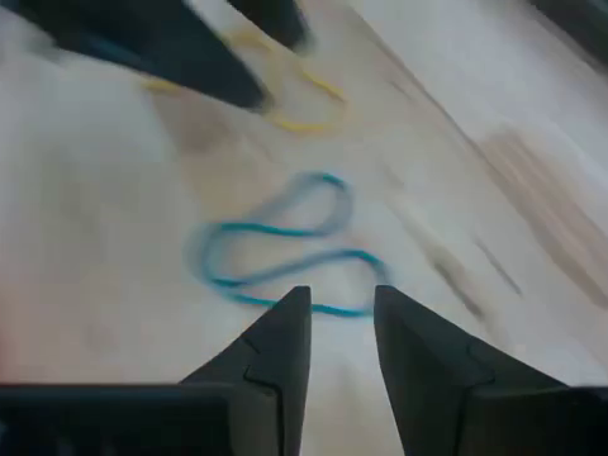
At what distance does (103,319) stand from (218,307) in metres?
0.047

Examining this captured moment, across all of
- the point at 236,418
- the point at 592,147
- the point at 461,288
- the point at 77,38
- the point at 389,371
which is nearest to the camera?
the point at 236,418

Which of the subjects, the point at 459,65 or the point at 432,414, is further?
the point at 459,65

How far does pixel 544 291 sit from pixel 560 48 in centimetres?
14.8

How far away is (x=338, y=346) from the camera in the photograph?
0.520 ft

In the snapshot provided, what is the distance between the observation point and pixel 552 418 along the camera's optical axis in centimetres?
4.1

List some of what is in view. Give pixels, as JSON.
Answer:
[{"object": "yellow band", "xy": [291, 94]}, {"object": "blue band", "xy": [293, 233]}]

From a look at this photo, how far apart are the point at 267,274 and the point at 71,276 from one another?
0.084 m

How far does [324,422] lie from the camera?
0.480ft

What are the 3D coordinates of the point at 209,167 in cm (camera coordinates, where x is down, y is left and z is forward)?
(-2.9, 4.5, 19.7)

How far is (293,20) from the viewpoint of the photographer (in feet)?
0.582

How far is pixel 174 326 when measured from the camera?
16.3cm

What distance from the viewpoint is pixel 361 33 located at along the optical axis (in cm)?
23.7

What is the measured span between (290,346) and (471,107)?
0.607ft

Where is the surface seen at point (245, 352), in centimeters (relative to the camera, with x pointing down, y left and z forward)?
(2.1, 1.0, 6.8)

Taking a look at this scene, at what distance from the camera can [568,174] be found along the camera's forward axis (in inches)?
7.53

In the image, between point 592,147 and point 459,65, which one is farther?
point 459,65

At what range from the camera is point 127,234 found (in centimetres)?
18.2
